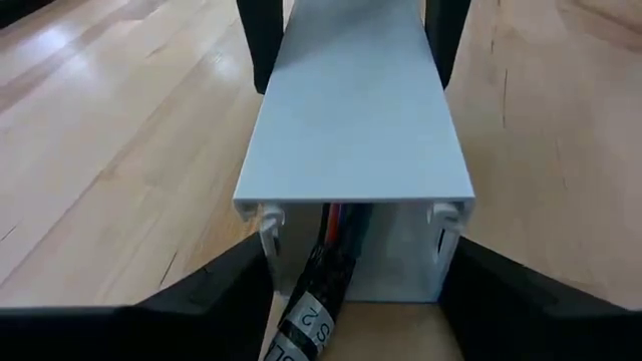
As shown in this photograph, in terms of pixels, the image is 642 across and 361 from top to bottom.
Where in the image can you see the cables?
[326,263]

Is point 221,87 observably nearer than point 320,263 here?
No

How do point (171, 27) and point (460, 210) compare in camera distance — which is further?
point (171, 27)

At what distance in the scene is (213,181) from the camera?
0.511 feet

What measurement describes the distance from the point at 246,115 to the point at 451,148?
13.6cm

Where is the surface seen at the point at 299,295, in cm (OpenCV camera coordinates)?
(-0.7, 3.3, 9.5)

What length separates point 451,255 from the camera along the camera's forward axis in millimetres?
79

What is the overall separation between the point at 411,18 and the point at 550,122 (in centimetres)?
9.3

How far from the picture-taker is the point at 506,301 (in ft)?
0.217

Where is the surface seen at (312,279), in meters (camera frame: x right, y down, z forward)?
(-0.003, 0.028, 0.097)

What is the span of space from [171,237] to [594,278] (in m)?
0.161

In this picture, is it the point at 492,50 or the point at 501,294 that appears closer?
the point at 501,294

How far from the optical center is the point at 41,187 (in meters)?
0.165

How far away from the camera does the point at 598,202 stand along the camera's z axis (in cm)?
13.1

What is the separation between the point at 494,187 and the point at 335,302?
0.287ft

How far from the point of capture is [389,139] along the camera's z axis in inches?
3.05

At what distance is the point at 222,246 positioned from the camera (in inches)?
5.19

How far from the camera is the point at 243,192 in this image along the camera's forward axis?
0.069 meters
